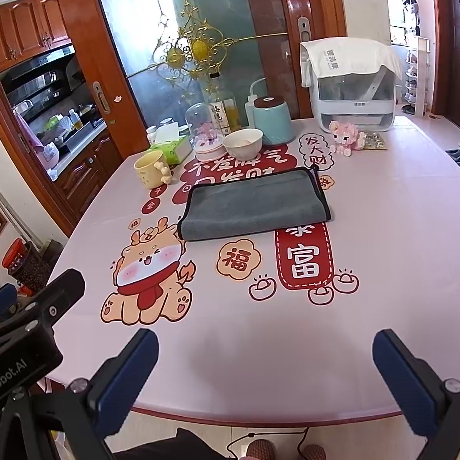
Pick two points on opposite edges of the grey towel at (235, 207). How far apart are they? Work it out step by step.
Physical span ≈ 29.7 cm
Edge pixels: (183, 216), (323, 192)
Apparent span = √((323 − 183)² + (216 − 192)²) = 142 px
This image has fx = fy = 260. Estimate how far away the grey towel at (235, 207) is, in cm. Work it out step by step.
Depth = focal length × physical span ÷ apparent span = 260 × 29.7 ÷ 142 = 54.4 cm
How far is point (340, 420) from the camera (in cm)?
26.9
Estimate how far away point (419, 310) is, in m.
0.329
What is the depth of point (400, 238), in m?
0.416
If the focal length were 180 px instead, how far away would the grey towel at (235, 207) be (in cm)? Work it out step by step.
Depth = focal length × physical span ÷ apparent span = 180 × 29.7 ÷ 142 = 37.6 cm
